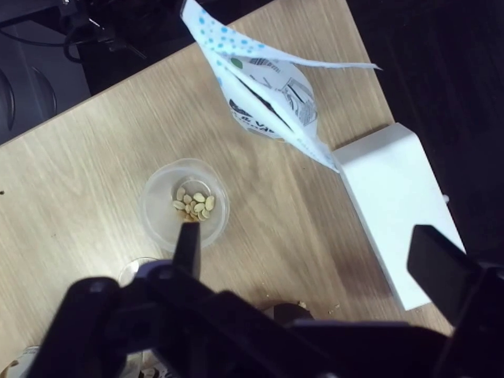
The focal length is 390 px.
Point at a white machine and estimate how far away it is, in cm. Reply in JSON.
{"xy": [396, 210], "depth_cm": 38.0}
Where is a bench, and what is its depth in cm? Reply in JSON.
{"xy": [58, 179], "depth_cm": 46.6}
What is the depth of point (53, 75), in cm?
86.1
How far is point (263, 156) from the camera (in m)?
0.440
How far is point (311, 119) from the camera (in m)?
0.343
